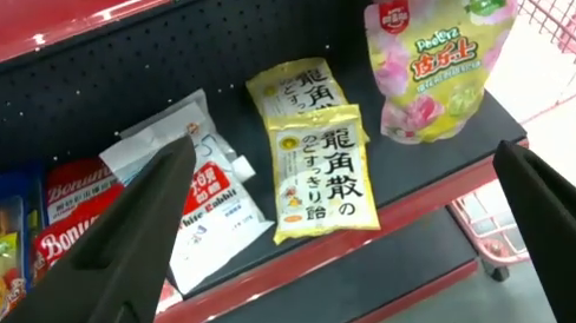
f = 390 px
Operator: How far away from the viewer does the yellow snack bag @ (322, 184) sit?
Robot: The yellow snack bag @ (322, 184) lies at roughly 49.8 centimetres from the camera.
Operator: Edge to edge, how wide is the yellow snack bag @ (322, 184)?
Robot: The real width of the yellow snack bag @ (322, 184) is roughly 12.2 centimetres.
